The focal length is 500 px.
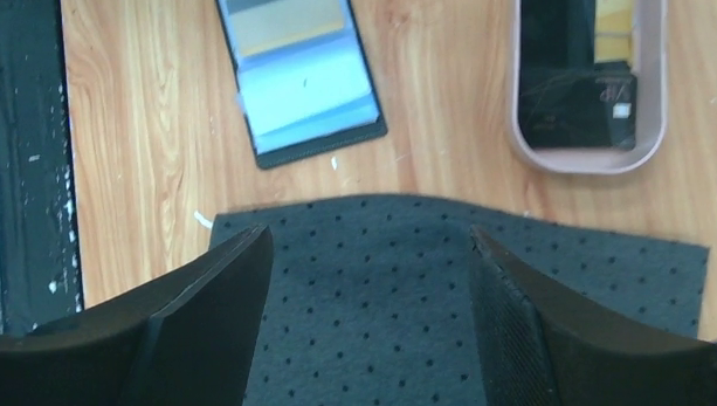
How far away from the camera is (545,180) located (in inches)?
14.63

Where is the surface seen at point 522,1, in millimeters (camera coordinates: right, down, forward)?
(120, -148, 354)

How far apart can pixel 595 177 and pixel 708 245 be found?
0.094m

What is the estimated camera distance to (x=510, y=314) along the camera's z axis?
9.6cm

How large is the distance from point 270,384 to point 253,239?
0.857 ft

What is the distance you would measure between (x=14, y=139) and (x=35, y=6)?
0.112 metres

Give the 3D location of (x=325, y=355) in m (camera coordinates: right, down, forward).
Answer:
(-0.022, 0.103, 0.351)

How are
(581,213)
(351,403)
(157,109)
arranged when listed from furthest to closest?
(157,109), (581,213), (351,403)

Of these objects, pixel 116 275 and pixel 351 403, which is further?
pixel 116 275

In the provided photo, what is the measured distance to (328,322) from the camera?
0.355 meters

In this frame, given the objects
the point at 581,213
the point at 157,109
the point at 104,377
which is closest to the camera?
the point at 104,377

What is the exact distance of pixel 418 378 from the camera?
1.066 feet

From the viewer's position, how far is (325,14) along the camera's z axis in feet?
1.249

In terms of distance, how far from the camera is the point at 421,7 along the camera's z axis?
15.04 inches

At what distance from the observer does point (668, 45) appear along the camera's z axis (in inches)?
14.22

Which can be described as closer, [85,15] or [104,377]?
[104,377]

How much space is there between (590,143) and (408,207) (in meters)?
0.140

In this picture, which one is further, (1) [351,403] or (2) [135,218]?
(2) [135,218]

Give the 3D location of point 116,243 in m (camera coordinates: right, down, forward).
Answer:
(-0.191, 0.032, 0.410)

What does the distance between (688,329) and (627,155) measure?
0.412 feet

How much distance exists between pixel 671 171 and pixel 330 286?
0.267m

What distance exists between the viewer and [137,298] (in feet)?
0.309

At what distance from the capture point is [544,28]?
1.158 ft
